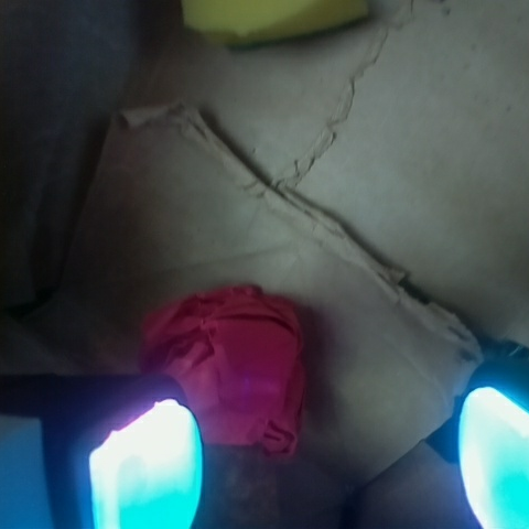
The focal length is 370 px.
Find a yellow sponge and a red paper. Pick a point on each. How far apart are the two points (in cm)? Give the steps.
Yellow sponge: at (229, 21), depth ≈ 10.0 cm
Red paper: at (229, 342), depth ≈ 11.0 cm
Gap in the image plane ≈ 9.3 cm
Depth gap = 11.0 − 10.0 = 1.0 cm
Total distance = √(gap in the image plane² + depth gap²) = √(9.3² + 1.0²) = 9.4 cm
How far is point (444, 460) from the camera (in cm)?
14.2
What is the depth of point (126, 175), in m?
0.142
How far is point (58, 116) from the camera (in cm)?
12.8
